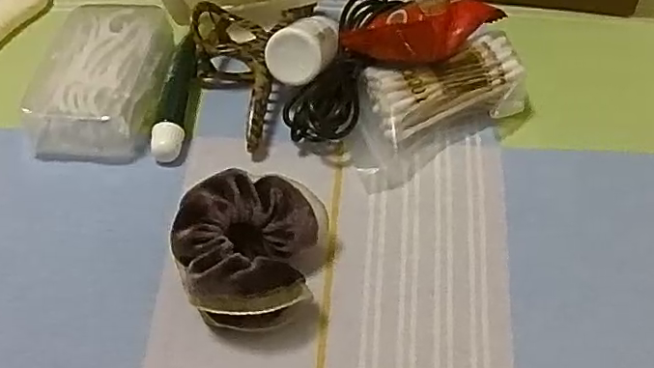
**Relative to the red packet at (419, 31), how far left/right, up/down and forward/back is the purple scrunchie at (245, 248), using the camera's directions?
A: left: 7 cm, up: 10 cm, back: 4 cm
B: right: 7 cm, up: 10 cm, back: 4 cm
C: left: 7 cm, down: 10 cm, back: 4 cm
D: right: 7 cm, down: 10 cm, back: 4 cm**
C

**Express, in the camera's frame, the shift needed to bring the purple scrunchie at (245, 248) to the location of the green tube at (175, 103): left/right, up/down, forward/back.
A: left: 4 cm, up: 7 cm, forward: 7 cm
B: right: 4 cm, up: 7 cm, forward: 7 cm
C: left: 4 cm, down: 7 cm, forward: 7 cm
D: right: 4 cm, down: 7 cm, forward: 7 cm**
A

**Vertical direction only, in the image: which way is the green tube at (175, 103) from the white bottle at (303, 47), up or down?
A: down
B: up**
A

